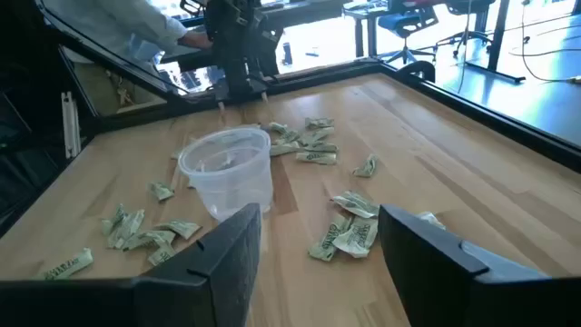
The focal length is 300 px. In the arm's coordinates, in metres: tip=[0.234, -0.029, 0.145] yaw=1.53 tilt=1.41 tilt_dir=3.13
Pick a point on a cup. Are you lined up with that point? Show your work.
Cup: at (227, 173)
Going straight down, the gripper lands: below the picture
Gap right in the picture ≈ -0.094 m
Gap up in the picture ≈ 0.166 m
Picture right, in the arm's axes = (cos(yaw), sin(yaw)) = (cos(1.53), sin(1.53)) = (0.041, 0.999)
Picture up, in the arm's axes = (-sin(yaw), cos(yaw)) = (-0.999, 0.041)
Move = gap right * picture right + gap up * picture up = -0.094 * (0.041, 0.999) + 0.166 * (-0.999, 0.041) = (-0.170, -0.087) m
New position = tip + move = (0.234, -0.029) + (-0.170, -0.087) = (0.064, -0.116) m
Distance to move = sqrt((-0.170)^2 + (-0.087)^2) = 0.191 m
Lined up (within 0.02 m)? 0.191 >= 0.02, so no
